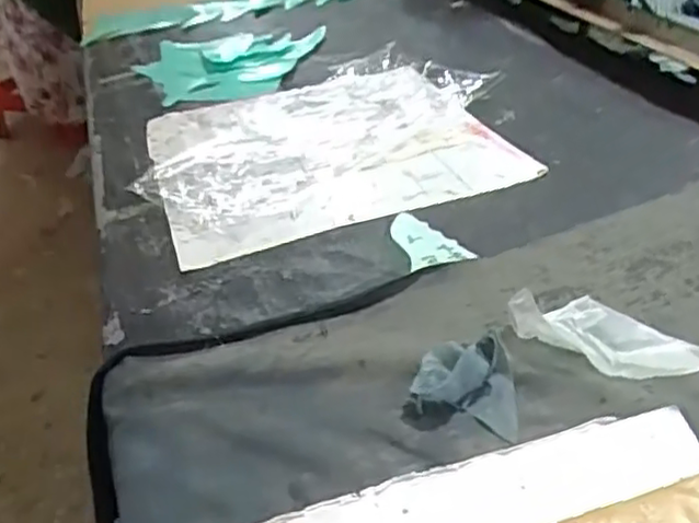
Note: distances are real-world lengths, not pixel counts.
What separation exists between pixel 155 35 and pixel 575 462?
3.235 feet

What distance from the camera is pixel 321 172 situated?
64.5 centimetres

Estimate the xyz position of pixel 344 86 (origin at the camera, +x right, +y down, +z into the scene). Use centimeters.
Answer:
(-0.6, -19.5, 80.3)

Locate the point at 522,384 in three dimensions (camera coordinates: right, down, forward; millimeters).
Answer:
(105, 75, 437)

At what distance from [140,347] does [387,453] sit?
18.9cm

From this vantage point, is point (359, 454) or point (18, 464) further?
point (18, 464)

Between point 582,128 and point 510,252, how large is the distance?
219 mm

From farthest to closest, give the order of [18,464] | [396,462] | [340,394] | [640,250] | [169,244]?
[18,464] → [169,244] → [640,250] → [340,394] → [396,462]

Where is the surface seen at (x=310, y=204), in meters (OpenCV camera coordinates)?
(-0.034, -0.051, 0.632)

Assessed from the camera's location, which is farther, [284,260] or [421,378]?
[284,260]

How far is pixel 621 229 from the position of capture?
55.6 cm

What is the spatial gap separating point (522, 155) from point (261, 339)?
318mm

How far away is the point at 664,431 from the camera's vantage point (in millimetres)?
397

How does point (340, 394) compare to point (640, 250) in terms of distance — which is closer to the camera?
point (340, 394)

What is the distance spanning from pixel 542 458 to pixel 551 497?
0.077 ft

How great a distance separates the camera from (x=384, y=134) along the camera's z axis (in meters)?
0.712

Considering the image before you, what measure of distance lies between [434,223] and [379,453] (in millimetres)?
228

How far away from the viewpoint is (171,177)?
701 mm

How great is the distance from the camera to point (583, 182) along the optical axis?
617 mm

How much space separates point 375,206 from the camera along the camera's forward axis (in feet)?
2.036

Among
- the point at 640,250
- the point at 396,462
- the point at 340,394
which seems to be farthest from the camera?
the point at 640,250

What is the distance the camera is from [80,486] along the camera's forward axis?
1253mm

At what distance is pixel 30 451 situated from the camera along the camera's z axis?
1.333m
